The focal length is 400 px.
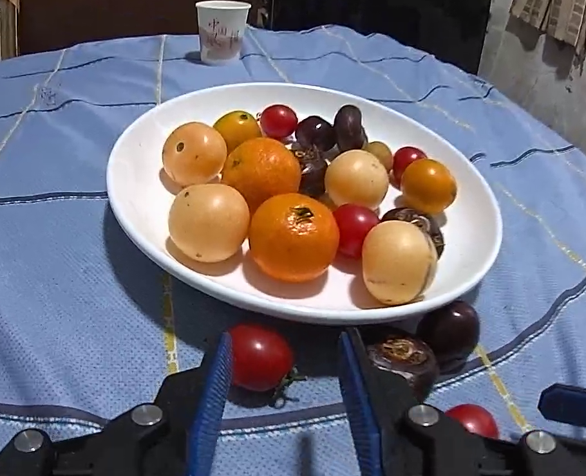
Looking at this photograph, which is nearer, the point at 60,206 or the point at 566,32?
the point at 60,206

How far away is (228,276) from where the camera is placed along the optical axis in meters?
0.198

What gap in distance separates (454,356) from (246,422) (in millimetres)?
103

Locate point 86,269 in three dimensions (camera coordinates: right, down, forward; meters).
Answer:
(-0.115, 0.017, 0.200)

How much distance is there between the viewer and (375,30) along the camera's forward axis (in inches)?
52.01

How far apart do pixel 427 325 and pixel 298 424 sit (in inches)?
2.97

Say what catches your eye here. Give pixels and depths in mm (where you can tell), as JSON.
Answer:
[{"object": "cherry tomato", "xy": [261, 357], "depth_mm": 150}, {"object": "white plate", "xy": [473, 232], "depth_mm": 239}, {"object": "dark purple fruit", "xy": [451, 329], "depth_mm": 173}, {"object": "brown water chestnut", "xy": [402, 361]}, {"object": "paper cup", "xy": [222, 33], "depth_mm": 456}]

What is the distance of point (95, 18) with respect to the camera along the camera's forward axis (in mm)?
1027

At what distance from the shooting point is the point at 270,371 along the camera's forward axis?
151 millimetres

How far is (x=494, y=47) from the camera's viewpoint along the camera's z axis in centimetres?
152.8

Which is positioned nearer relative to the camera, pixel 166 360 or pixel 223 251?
pixel 166 360

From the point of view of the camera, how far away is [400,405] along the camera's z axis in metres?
0.083

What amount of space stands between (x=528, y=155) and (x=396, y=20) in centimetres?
120.1

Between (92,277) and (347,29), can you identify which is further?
(347,29)

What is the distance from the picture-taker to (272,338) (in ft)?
0.513

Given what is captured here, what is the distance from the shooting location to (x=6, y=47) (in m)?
0.899

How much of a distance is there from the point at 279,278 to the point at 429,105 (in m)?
0.364

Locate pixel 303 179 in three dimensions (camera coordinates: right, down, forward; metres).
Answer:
(0.007, -0.037, 0.246)
